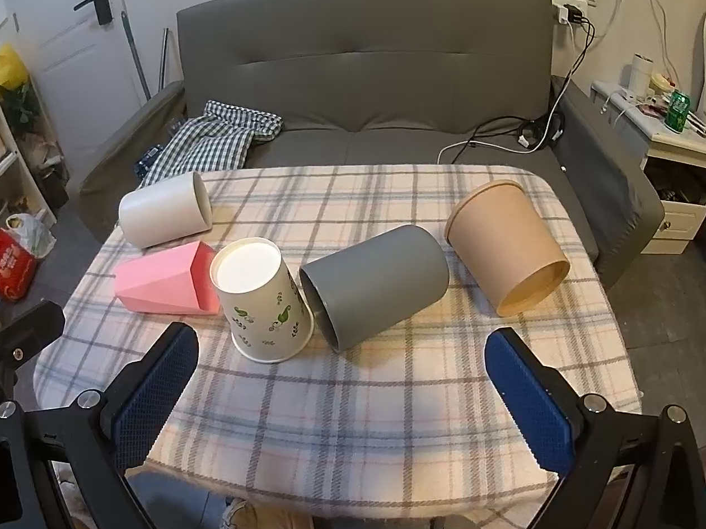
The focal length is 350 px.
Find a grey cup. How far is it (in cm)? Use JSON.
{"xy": [377, 285], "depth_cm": 23.4}
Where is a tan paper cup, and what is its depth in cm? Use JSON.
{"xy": [509, 252], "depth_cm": 23.6}
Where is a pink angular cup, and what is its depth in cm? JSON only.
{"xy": [167, 285], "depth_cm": 26.1}
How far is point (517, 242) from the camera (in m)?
0.236
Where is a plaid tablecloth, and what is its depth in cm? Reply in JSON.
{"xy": [377, 389], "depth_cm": 23.5}
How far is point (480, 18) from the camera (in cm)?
74.4
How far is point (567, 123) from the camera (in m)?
0.749
